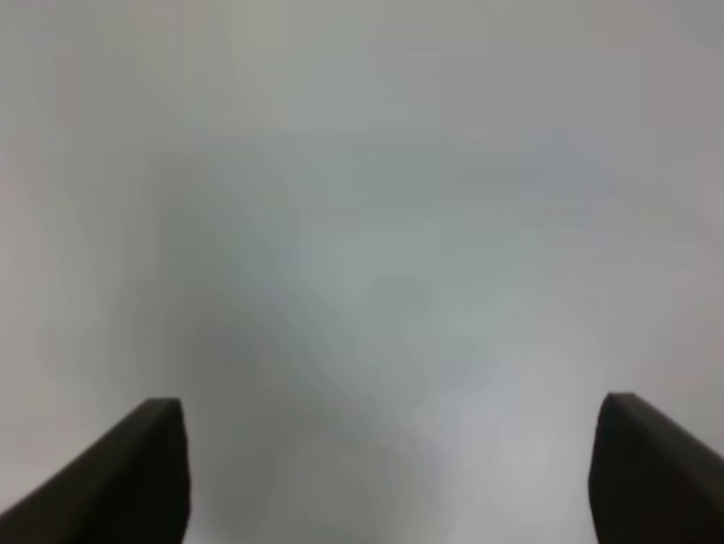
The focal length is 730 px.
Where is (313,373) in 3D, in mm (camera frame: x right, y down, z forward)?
(-13, 27, 194)

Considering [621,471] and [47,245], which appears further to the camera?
[47,245]

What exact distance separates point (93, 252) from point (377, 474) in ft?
0.310

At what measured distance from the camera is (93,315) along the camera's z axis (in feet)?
0.629

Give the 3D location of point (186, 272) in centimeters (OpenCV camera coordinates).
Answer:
(-4.6, 0.0, 19.0)

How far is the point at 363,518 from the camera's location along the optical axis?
20.0 cm

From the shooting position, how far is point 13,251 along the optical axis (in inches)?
7.48

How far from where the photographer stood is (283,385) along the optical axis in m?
0.194

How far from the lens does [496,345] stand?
192 millimetres

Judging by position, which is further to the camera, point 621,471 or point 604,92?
point 604,92

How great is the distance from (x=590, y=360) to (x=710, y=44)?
0.088 meters

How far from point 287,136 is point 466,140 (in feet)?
0.151

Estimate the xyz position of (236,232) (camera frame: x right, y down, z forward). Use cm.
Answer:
(-3.2, -1.0, 18.9)

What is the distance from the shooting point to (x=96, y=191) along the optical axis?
0.188 meters

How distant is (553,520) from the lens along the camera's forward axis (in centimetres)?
19.9

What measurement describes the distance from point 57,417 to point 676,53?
0.614ft

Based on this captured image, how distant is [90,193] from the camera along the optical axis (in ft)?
0.618

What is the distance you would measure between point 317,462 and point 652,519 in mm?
114

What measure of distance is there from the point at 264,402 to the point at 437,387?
0.046 metres

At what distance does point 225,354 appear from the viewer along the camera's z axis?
0.193 meters
